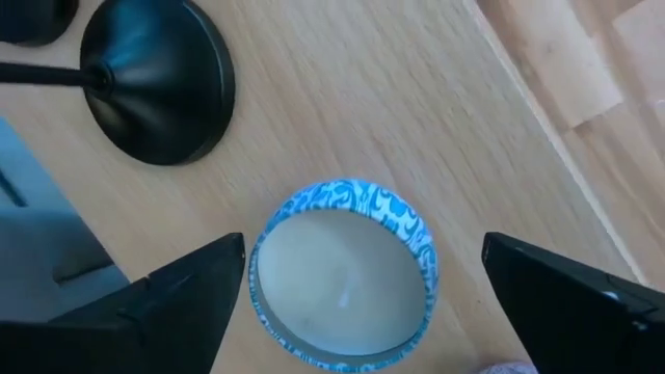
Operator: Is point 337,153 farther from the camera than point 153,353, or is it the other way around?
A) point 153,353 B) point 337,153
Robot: B
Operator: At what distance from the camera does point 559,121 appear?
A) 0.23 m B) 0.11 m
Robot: A
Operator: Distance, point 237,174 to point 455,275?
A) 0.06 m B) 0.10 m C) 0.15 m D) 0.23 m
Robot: B
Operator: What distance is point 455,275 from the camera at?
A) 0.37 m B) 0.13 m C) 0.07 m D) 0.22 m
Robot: B
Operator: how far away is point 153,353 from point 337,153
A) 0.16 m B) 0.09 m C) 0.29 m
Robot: B
